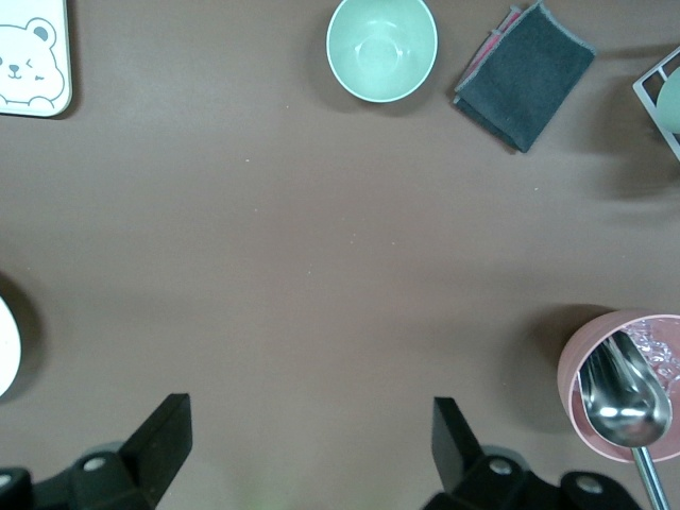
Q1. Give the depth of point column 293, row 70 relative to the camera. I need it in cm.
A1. That's 49.3 centimetres.

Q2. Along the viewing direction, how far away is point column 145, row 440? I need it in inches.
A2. Somewhere near 4.6 inches.

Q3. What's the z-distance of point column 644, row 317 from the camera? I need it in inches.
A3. The camera is 18.8 inches from point column 644, row 317.

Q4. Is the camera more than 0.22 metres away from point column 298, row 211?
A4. yep

